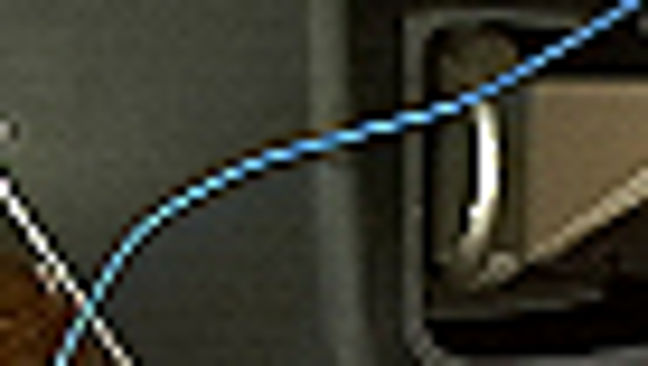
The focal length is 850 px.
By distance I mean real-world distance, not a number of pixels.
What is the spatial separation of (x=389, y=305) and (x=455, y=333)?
4.8 centimetres

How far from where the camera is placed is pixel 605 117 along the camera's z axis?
0.302 meters

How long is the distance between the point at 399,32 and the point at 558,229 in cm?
13.3

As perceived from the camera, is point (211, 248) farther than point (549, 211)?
Yes

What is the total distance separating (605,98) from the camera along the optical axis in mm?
301

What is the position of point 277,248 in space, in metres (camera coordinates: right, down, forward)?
(-0.021, 0.030, 0.408)

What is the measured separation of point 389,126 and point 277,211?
8.1cm

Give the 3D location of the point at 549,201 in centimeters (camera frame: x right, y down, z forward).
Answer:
(8.9, 0.8, 33.0)

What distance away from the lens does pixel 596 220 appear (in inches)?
12.39

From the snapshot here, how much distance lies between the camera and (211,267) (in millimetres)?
404

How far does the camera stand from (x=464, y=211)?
1.197 ft

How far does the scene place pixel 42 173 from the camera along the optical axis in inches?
15.50

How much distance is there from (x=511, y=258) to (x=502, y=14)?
17.7 cm

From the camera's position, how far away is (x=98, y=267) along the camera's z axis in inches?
15.63

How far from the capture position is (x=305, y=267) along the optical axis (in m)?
0.410

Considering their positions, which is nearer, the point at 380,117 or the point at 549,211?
the point at 549,211

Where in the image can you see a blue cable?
(342, 136)
